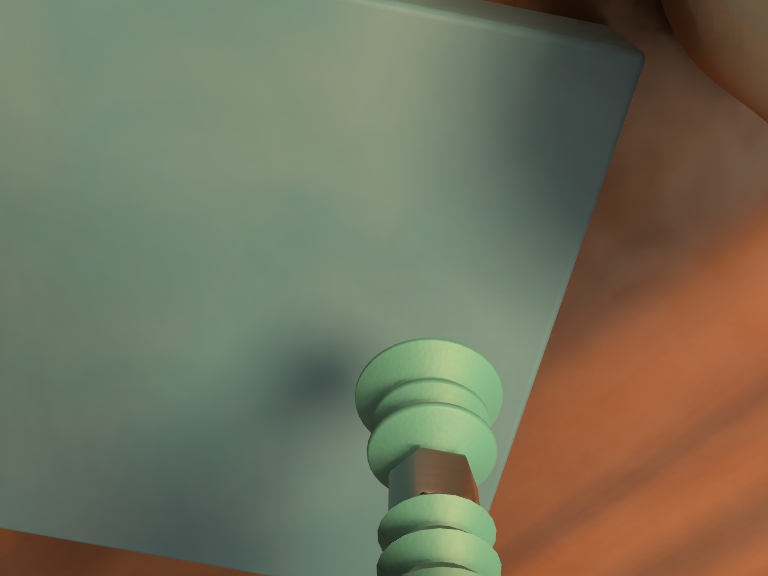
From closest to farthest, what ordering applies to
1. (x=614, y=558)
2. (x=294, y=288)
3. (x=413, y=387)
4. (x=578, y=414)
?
(x=413, y=387) < (x=294, y=288) < (x=578, y=414) < (x=614, y=558)

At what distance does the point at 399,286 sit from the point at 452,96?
4.3 centimetres

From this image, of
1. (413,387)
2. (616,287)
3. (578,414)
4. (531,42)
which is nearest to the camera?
(413,387)

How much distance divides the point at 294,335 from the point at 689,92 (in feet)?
0.354

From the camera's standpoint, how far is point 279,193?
15.3 centimetres

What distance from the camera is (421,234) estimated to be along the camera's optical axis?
0.156 m

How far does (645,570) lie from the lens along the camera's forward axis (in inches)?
9.59

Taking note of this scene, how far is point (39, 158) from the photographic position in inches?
6.01

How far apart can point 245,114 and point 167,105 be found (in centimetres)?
1.6

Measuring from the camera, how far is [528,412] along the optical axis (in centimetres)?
21.6

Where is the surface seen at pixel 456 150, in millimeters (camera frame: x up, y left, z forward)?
(28, -15, 146)

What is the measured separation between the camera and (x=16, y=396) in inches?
7.23

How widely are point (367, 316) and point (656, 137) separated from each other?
0.268 ft

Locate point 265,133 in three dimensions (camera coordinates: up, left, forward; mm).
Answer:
(31, 24, 147)

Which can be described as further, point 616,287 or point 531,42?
point 616,287

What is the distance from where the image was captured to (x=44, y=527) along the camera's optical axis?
0.674 feet

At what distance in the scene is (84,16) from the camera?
0.139 meters

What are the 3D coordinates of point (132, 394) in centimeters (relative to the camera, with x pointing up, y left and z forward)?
(-2.6, 6.3, 18.1)

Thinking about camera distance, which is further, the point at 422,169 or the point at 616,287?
the point at 616,287

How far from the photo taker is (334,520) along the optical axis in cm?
19.7

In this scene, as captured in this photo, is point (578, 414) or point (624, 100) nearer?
point (624, 100)

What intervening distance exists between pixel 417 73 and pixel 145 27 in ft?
0.173

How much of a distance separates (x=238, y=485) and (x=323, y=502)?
0.075 ft
